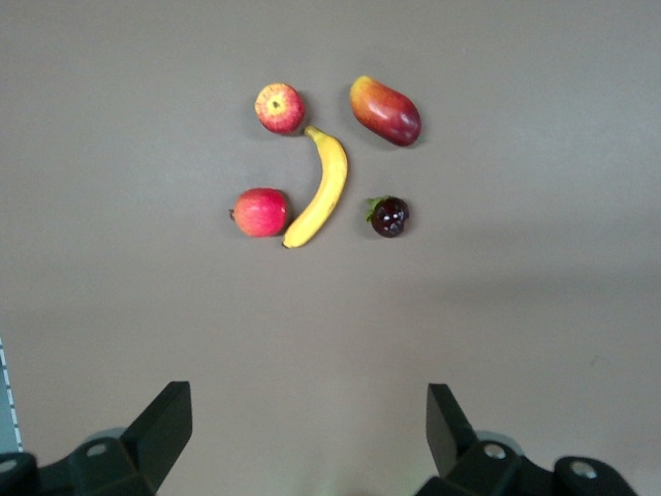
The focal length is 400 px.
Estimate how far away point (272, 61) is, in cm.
61.8
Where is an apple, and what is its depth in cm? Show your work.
Location: (280, 109)
Endpoints: (257, 97), (302, 119)
Size in pixels = √((302 - 257)² + (119 - 97)²) = 50 px
True size ≈ 7.1 cm
Depth = focal length · true size / size in pixels = 400 · 7.1 / 50 = 56.8 cm
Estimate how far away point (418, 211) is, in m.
0.63
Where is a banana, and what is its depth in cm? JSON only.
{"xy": [322, 186], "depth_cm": 60.8}
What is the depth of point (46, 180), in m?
0.68
